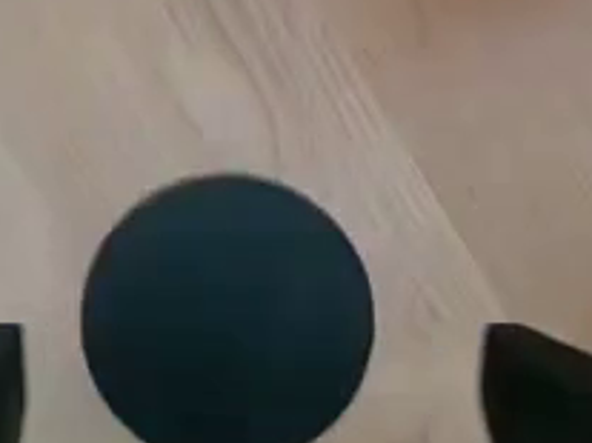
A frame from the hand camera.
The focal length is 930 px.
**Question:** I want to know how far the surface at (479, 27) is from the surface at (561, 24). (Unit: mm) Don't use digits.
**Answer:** twenty-three millimetres

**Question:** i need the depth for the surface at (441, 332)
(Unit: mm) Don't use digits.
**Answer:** two hundred fifty-two millimetres

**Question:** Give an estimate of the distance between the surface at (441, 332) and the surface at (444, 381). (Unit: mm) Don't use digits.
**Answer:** twelve millimetres

